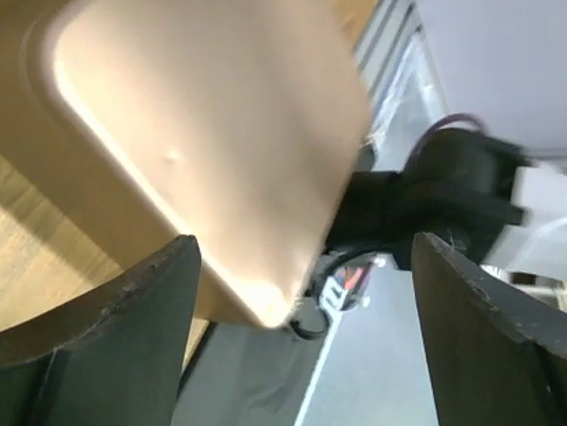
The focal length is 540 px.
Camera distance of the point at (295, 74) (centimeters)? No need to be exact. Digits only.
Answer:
29
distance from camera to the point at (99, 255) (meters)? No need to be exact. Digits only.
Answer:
0.27
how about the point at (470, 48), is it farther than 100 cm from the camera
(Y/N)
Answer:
N
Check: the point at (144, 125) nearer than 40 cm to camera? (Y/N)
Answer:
Y
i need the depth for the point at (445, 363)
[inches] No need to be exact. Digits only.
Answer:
5
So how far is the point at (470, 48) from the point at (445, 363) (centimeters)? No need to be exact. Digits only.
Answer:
59
